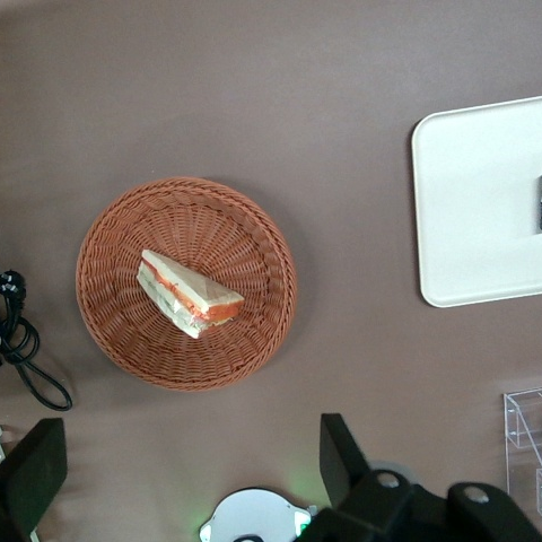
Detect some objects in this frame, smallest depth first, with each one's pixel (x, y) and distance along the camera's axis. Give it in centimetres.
sandwich: [193, 302], 52.1 cm
round wicker basket: [211, 228], 59.9 cm

